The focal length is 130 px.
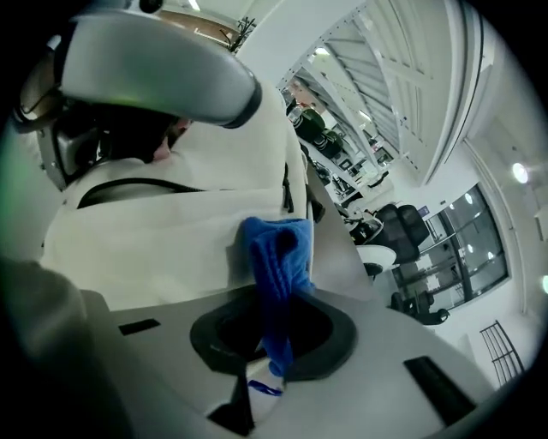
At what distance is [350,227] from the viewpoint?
84.5 cm

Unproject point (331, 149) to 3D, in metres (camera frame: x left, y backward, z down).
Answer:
(-0.561, -1.182, -0.732)

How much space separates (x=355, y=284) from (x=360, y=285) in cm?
3.3

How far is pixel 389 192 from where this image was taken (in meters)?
3.752

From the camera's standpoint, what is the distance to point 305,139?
105.8 cm

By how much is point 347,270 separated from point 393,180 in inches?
212.61

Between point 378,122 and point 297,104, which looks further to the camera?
point 378,122

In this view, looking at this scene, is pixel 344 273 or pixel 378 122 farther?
pixel 378 122

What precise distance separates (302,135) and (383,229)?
1.044m

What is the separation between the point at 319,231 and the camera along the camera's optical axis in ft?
1.153

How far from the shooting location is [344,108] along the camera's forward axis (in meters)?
0.659

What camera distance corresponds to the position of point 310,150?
1.033 metres

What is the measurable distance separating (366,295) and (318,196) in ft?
1.305

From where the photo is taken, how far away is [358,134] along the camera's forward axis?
2.921 feet

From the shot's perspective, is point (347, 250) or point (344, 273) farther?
point (347, 250)

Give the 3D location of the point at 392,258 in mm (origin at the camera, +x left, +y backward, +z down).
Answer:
(-657, -577, 218)

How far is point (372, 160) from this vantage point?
1.304 m

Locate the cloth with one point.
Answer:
(275, 249)
